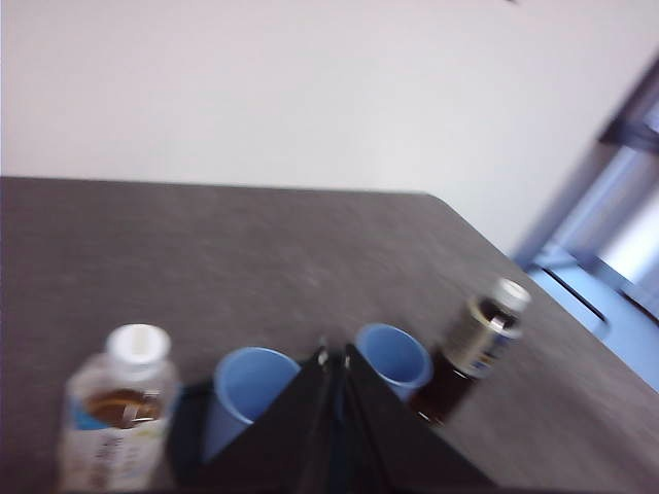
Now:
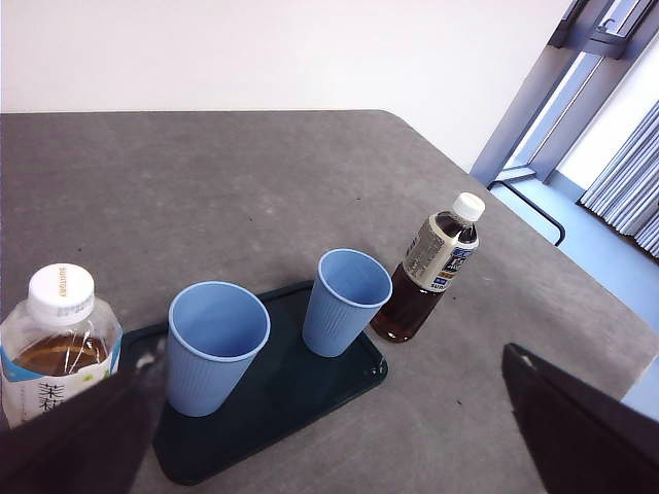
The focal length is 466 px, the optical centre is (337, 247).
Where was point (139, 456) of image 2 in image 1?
on the gripper
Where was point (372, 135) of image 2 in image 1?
[415, 215]
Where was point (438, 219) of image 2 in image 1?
[476, 302]
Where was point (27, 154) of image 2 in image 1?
[104, 217]
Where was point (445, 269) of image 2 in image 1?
[482, 353]
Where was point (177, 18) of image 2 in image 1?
[247, 106]
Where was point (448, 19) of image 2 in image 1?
[493, 113]
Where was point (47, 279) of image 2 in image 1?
[125, 337]
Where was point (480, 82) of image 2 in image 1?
[523, 171]
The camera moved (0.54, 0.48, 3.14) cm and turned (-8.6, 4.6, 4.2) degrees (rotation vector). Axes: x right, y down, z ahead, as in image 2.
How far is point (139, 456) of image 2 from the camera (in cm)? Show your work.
Match in image 1: it moves with the camera, so can't triangulate
Estimated depth ≈ 10.9 cm
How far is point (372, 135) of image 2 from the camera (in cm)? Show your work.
Match in image 1: (415, 215)
Lens distortion: small
Corrected for the turn = (415, 215) rotated by (8.6, -4.6, -4.2) degrees = (373, 140)
Disparity in y = 140 - 135 = 5 px, too small to triangulate
Estimated depth ≈ 106.2 cm
